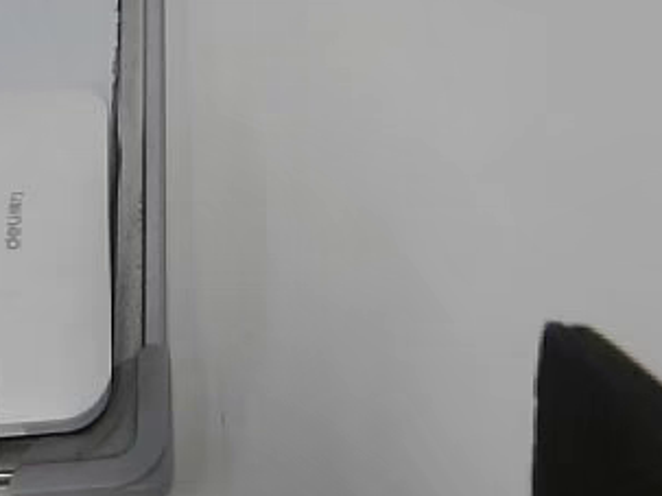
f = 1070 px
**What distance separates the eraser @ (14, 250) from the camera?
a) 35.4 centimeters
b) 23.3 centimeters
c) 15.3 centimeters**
a)

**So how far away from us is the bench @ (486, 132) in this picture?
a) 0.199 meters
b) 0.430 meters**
b)

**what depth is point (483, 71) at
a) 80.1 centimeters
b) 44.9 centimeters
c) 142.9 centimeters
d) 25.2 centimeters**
b)

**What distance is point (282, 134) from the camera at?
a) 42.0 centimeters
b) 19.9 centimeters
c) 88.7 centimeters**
a)

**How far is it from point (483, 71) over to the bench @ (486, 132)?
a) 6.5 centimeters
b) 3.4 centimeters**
b)

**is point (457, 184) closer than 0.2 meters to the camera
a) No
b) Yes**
a)

